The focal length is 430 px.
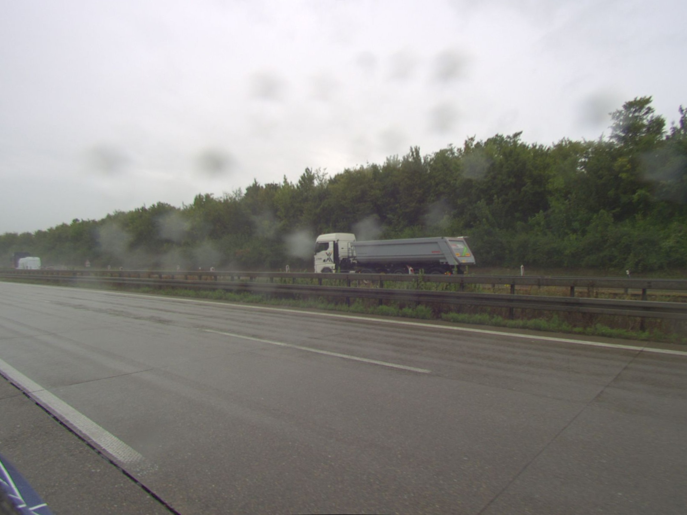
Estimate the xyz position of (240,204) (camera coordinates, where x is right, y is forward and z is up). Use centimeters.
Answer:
(-1579, 6542, 789)

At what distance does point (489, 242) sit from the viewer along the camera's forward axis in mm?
24759

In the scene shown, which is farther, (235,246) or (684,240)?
(235,246)

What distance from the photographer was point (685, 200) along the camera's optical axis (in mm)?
30230

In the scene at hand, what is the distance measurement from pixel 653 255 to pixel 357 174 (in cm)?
2872

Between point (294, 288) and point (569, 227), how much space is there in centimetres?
2491

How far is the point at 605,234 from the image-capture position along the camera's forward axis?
1207 inches

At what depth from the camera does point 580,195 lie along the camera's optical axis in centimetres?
3776

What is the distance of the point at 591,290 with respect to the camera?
9022mm

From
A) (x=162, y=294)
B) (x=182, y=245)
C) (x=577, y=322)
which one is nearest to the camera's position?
(x=577, y=322)

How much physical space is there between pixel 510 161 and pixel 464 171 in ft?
13.2

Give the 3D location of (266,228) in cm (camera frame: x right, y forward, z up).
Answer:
(-1066, 5894, 387)

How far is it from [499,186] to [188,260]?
46839mm

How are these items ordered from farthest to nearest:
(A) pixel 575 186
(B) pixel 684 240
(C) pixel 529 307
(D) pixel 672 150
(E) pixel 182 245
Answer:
(E) pixel 182 245
(A) pixel 575 186
(D) pixel 672 150
(B) pixel 684 240
(C) pixel 529 307

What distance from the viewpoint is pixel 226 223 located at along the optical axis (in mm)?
65699

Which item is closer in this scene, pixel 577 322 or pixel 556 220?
pixel 577 322

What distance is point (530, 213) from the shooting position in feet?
123

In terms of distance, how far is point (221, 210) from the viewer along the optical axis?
67.0 meters

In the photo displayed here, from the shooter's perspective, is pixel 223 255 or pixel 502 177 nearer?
pixel 502 177

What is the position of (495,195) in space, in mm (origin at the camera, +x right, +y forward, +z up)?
(12910, 36506, 5185)

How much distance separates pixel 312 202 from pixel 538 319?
151 feet

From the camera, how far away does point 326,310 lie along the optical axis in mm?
11983

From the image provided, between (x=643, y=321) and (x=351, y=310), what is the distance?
7.05m
